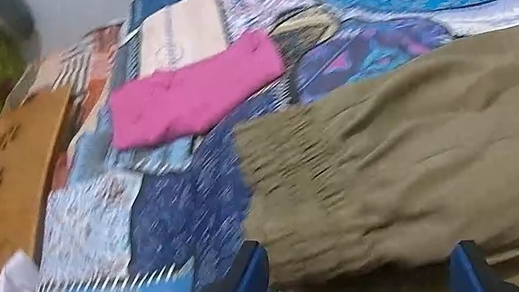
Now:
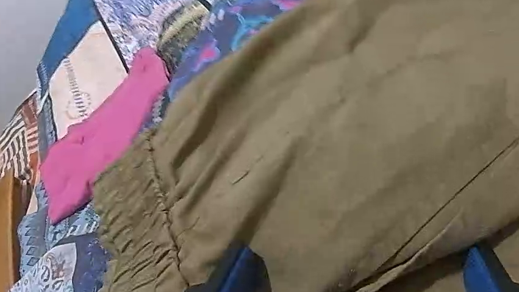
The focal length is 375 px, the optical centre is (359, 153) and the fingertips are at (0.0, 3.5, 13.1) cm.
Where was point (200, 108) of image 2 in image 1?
[369, 103]
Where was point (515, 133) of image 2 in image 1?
out of view
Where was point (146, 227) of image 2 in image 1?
[304, 176]
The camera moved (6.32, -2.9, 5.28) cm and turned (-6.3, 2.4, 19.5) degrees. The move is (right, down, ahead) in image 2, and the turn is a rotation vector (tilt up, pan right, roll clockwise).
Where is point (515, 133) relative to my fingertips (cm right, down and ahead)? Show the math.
Match in image 1: out of view, so can't triangulate
Depth by eye ≈ 12.6 cm
Right of the camera ≈ 5.6 cm
Down from the camera ≈ -0.7 cm
From the fingertips = (right, down, depth) − fingertips = (5.6, -0.7, 12.6) − (0.0, 3.5, 13.1) = (5.6, -4.2, -0.5) cm
Is that point where the fingertips would close? no
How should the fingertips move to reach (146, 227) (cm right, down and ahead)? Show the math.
Match in image 1: (304, 176)
Lens distortion: too large to triangulate
Depth by eye ≈ 15.0 cm
Right of the camera ≈ -9.8 cm
Down from the camera ≈ 3.4 cm
From the fingertips = (right, down, depth) − fingertips = (-9.8, 3.4, 15.0) − (0.0, 3.5, 13.1) = (-9.8, -0.1, 1.9) cm
Is that point where the fingertips would close? no
